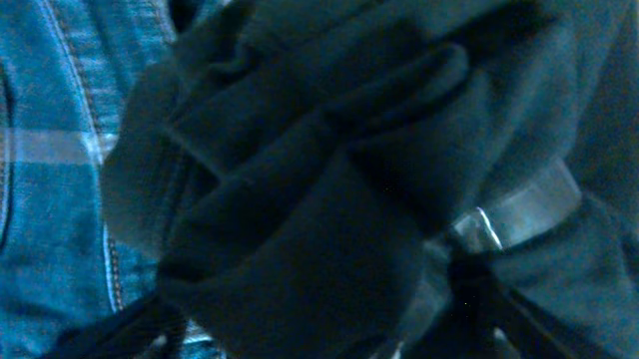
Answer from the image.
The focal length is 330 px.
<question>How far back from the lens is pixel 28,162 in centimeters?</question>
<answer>About 11.7 cm</answer>
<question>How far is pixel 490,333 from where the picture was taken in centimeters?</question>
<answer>About 7.5 cm</answer>
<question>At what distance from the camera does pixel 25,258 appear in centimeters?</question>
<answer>About 11.9 cm</answer>
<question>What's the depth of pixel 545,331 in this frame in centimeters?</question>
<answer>About 6.2 cm</answer>
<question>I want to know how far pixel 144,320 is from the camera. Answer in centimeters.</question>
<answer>About 7.0 cm</answer>
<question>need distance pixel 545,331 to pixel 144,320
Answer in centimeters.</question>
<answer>About 8.2 cm</answer>
